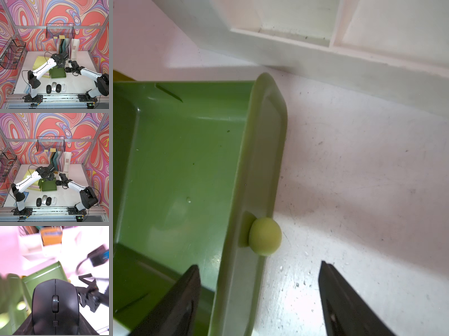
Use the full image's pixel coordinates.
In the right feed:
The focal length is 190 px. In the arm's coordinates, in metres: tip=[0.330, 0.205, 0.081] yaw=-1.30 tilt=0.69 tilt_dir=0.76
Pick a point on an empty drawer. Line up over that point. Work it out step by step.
Empty drawer: at (177, 162)
Going straight down, the gripper lands at: (294, 242)
Offset right in the image ≈ -0.122 m
Offset up in the image ≈ 0.068 m
Image right, in the arm's axes = (cos(yaw), sin(yaw)) = (cos(-1.30), sin(-1.30)) = (0.267, -0.964)
Image up, in the arm's axes = (-sin(yaw), cos(yaw)) = (0.964, 0.267)
Move = offset right × image right + offset up × image up = -0.122 × (0.267, -0.964) + 0.068 × (0.964, 0.267) = (0.033, 0.136) m
Goal = tip + move = (0.330, 0.205) + (0.033, 0.136) = (0.363, 0.341) m
Distance to move = √(0.033² + 0.136²) = 0.140 m
Lined up before the move (within 0.02 m)? 0.140 ≥ 0.02, so no
